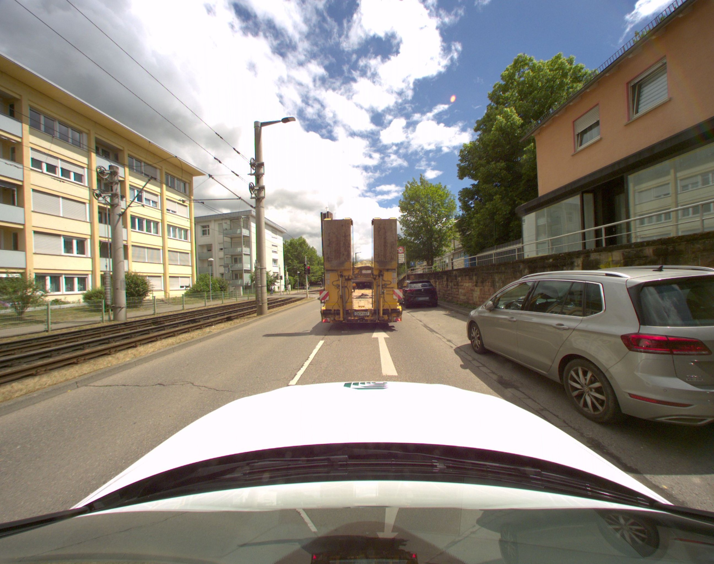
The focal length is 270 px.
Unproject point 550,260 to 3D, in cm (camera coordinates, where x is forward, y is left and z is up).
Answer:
(690, -488, 51)

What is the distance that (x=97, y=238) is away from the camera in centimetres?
2029

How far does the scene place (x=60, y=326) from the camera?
11.6 meters

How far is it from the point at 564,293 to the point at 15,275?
26.1 metres

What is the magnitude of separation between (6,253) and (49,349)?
13967 mm

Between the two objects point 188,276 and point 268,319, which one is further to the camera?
point 188,276

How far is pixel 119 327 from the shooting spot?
39.4 ft

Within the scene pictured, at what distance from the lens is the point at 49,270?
1755cm

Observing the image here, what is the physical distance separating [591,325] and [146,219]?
105ft

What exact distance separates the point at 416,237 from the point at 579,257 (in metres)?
18.7

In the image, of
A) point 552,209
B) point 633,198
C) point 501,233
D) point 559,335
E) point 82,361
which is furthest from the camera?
point 501,233

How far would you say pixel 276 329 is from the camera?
8.85 metres

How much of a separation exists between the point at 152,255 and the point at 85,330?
57.6 feet

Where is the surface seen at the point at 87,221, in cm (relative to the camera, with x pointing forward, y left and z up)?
(1990, 2046, 430)

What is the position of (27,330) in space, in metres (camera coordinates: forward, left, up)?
(10.94, 13.68, -2.02)

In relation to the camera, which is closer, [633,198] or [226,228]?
[633,198]

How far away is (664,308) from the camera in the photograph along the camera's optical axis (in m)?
2.40

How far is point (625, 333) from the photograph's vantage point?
98.1 inches

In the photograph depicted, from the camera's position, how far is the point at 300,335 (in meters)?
7.87

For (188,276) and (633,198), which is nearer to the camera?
(633,198)

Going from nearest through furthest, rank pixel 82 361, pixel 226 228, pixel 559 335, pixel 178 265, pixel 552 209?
pixel 559 335 → pixel 82 361 → pixel 552 209 → pixel 178 265 → pixel 226 228

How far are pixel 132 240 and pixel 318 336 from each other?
24978mm

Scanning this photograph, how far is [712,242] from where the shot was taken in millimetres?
3680
